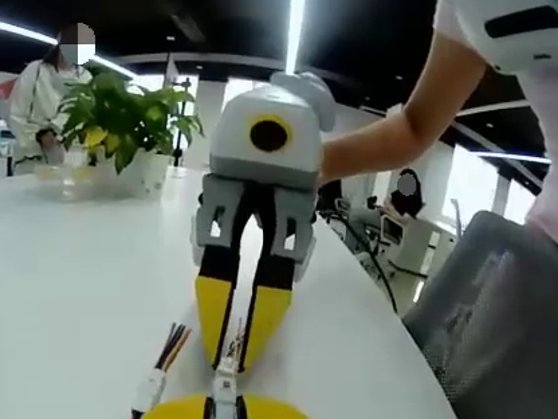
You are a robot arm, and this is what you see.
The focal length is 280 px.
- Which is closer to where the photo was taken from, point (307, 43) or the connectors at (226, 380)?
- The connectors at (226, 380) is closer to the camera.
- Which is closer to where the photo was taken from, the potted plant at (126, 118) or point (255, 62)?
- The potted plant at (126, 118) is closer to the camera.
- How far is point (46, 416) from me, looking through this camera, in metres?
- It's roughly 0.079 metres from the lens.
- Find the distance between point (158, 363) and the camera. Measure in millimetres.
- About 152 millimetres.
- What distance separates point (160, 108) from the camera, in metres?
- It's about 0.605 metres away.
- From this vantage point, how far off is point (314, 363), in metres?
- Looks like 0.198 metres.
